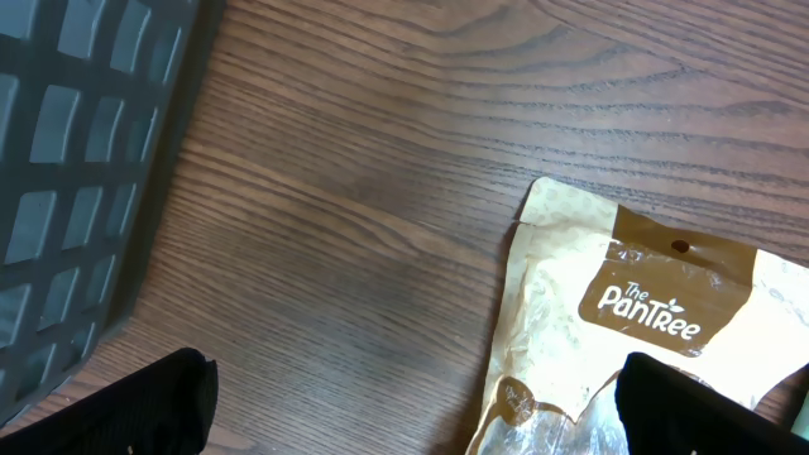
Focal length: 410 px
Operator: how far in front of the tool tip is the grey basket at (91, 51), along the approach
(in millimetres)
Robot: approximately 82mm
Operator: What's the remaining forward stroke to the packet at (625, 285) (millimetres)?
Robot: approximately 101mm
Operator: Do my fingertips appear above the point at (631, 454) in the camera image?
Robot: yes
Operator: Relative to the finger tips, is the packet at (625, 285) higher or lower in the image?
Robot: higher
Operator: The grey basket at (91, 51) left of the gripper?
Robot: yes
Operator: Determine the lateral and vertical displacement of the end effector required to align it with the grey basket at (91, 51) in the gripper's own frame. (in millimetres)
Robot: left by 108mm and up by 66mm
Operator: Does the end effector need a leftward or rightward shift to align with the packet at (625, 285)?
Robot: right
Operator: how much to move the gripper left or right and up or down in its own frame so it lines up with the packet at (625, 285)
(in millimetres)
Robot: right by 110mm and down by 43mm
